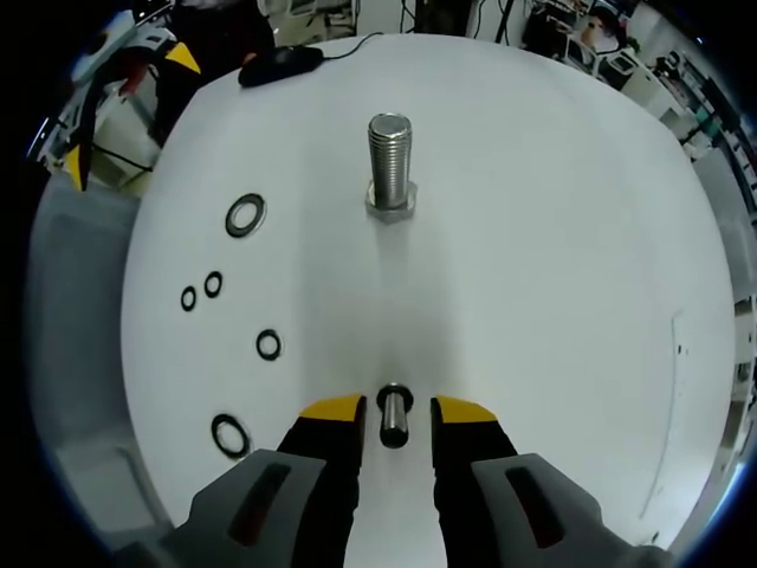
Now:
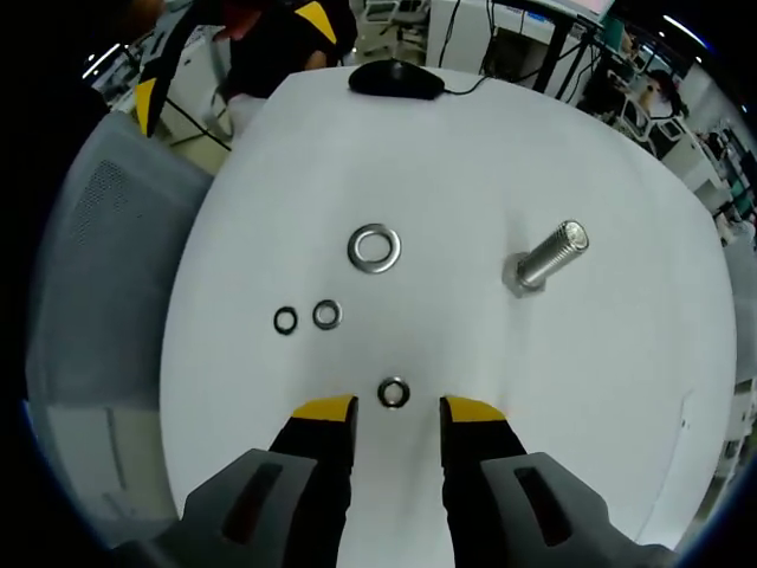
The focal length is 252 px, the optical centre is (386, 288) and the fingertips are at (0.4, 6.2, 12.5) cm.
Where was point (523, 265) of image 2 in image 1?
[377, 189]
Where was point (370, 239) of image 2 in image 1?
[242, 211]
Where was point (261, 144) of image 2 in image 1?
[172, 161]
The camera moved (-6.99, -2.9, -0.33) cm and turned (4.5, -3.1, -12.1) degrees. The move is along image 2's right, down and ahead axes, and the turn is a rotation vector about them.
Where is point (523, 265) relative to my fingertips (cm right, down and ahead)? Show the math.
Same point in image 1: (377, 189)
Lens distortion: too large to triangulate
Depth by eye ~ 13.8 cm
Right of the camera ~ 8.4 cm
Down from the camera ~ -1.4 cm
From the fingertips = (right, down, depth) - fingertips = (8.4, -1.4, 13.8) - (0.4, 6.2, 12.5) = (8.0, -7.6, 1.3) cm
Between the fingers? no
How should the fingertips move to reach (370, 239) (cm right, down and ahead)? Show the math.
Same point in image 1: (242, 211)
Lens distortion: too large to triangulate
Depth by eye ~ 16.5 cm
Right of the camera = (x - centre x) * depth / focal length = (370 - 386) * 16.5 / 252 = -1.0 cm
Down from the camera = (y - centre y) * depth / focal length = (239 - 288) * 16.5 / 252 = -3.2 cm
From the fingertips = (right, down, depth) - fingertips = (-1.0, -3.2, 16.5) - (0.4, 6.2, 12.5) = (-1.4, -9.4, 4.0) cm
Between the fingers? no
